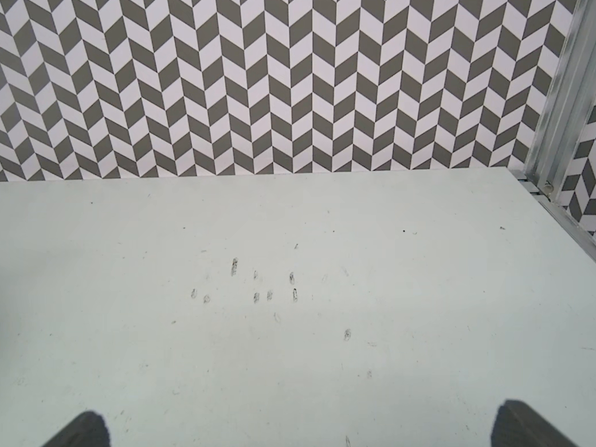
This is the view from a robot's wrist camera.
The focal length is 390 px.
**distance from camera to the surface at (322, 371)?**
Around 25.1 centimetres.

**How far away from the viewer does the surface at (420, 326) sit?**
Around 28.5 centimetres.

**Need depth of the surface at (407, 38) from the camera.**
Around 40.8 centimetres.

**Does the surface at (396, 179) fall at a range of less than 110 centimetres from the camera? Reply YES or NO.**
YES.

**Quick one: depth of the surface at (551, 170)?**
Around 46.1 centimetres.

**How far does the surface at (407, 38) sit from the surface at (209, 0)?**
Around 20.8 centimetres.

